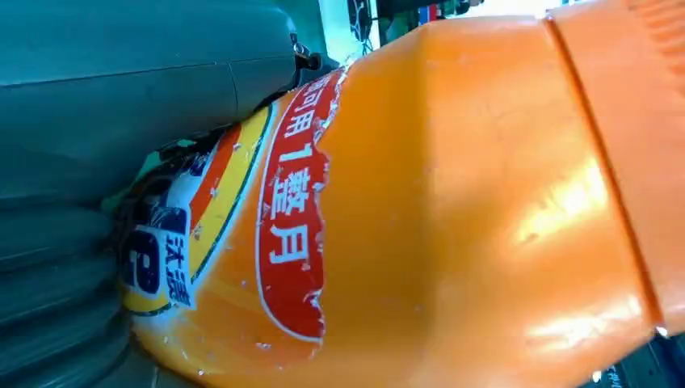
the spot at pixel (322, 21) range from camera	71.1 centimeters.
